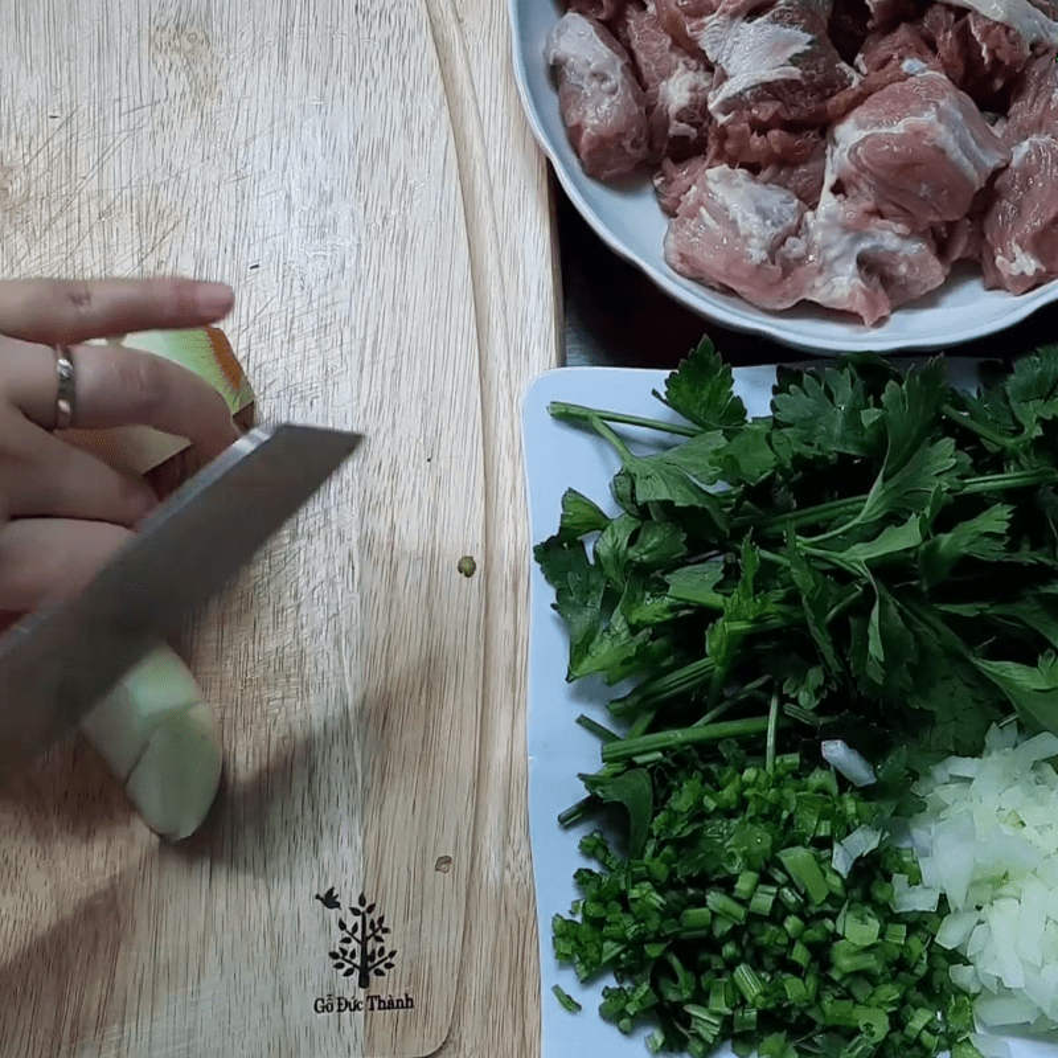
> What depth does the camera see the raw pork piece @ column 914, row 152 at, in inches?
17.8
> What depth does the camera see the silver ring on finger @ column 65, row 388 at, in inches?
16.5
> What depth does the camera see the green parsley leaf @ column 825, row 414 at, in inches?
17.0
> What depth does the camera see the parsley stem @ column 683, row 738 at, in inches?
16.9
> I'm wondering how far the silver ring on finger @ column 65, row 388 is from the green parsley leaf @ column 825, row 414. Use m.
0.184
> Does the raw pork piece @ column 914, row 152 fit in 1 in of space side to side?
no
